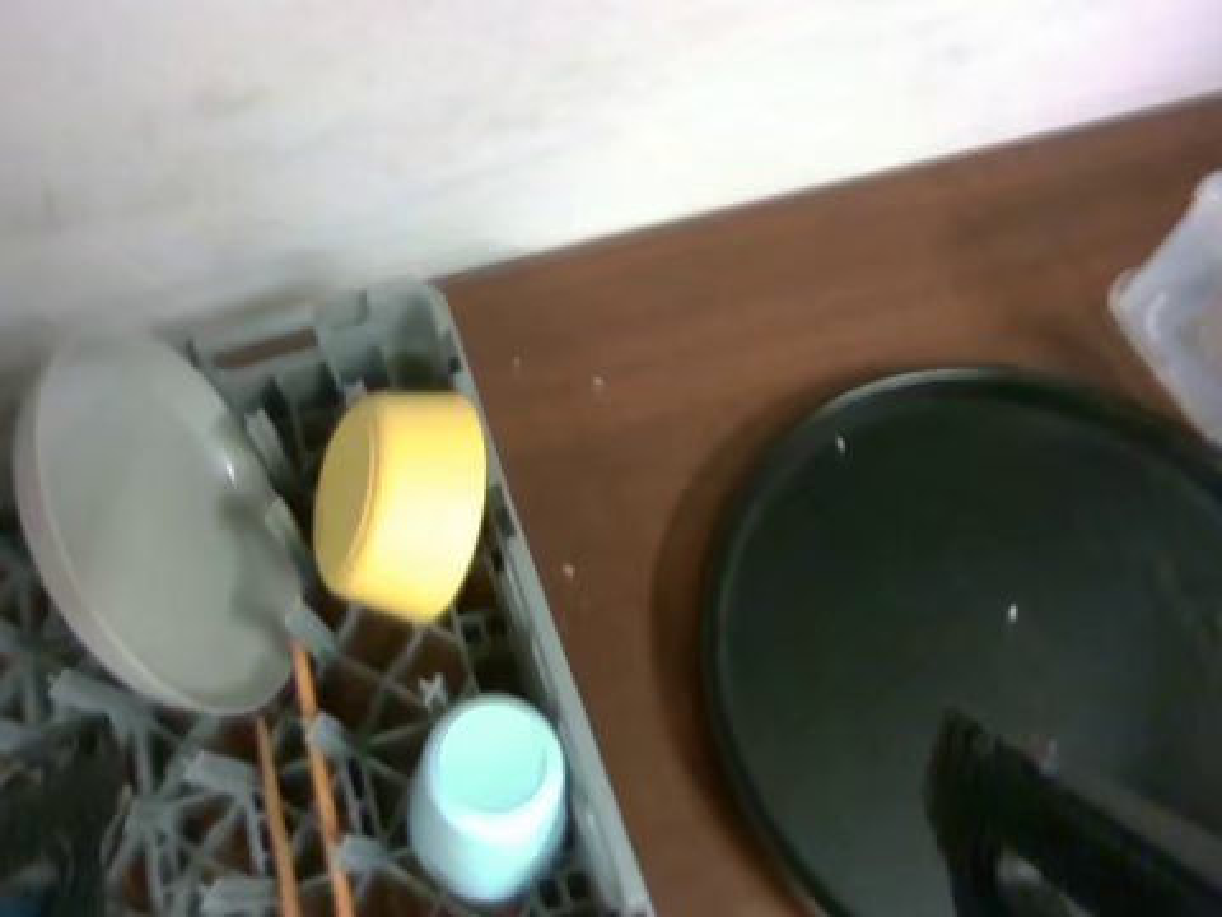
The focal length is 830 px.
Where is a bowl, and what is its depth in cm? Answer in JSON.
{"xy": [395, 500], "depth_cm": 36.5}
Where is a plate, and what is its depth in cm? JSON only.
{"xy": [151, 520], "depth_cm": 38.5}
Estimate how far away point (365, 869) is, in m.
0.388
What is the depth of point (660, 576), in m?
0.479
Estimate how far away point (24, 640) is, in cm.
43.9
